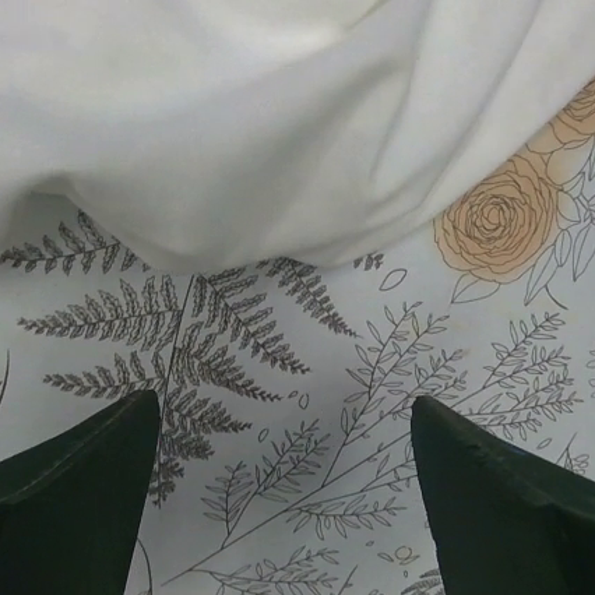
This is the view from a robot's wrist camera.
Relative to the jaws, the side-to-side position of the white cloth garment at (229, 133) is 0.011 m to the left.
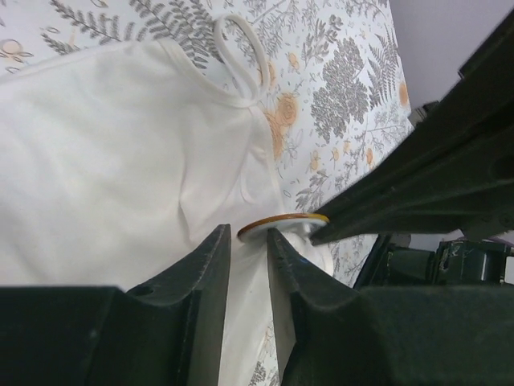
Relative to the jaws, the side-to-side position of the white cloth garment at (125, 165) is 0.072 m to the left.
